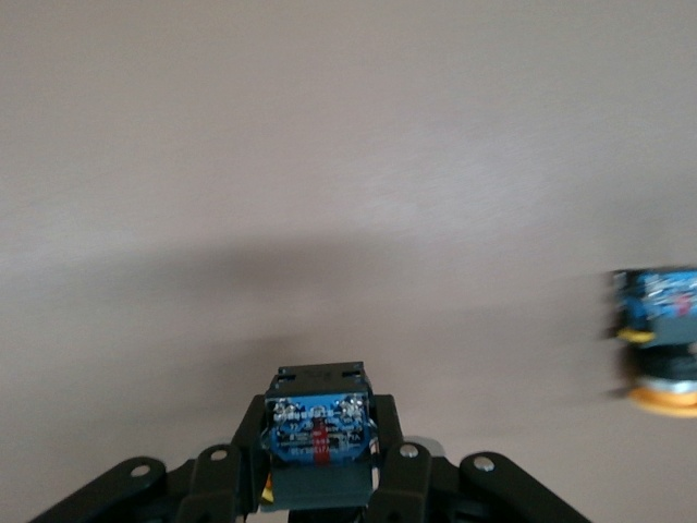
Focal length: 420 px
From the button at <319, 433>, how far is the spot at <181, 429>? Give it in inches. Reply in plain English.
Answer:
The spot at <181, 429> lies at a distance from the button at <319, 433> of about 6.5 in.
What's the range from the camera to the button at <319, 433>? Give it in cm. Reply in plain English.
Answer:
The depth of the button at <319, 433> is 13.1 cm.
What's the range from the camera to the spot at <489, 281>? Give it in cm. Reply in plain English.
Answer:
In this image, the depth of the spot at <489, 281> is roughly 24.7 cm.
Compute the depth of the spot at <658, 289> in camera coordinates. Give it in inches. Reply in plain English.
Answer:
The camera is separated from the spot at <658, 289> by 8.7 in.
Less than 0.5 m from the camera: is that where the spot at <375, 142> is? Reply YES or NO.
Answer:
YES.
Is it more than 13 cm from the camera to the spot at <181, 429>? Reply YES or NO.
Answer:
YES.
